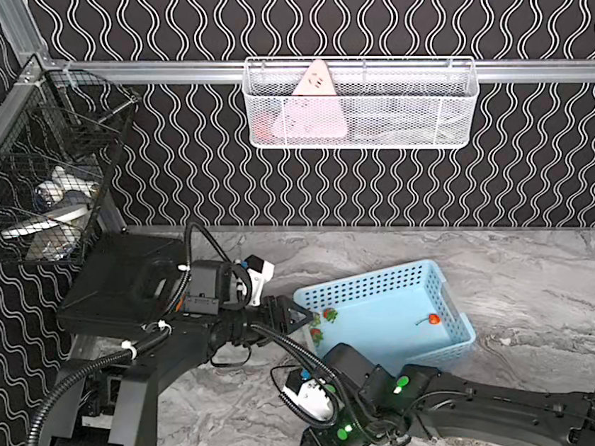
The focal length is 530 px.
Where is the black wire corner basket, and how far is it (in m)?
(51, 153), 1.025 m
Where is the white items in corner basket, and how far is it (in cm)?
(64, 199), 88.2 cm
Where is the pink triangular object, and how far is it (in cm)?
(313, 110), 87.4 cm
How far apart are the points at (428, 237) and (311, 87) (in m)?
0.465
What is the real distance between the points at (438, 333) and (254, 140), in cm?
50.6
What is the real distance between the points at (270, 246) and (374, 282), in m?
0.283
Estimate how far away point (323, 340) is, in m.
1.028
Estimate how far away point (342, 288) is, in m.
1.039
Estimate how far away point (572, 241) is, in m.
1.212
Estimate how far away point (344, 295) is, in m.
1.054
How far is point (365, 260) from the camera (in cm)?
117.2
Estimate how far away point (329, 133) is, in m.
0.904
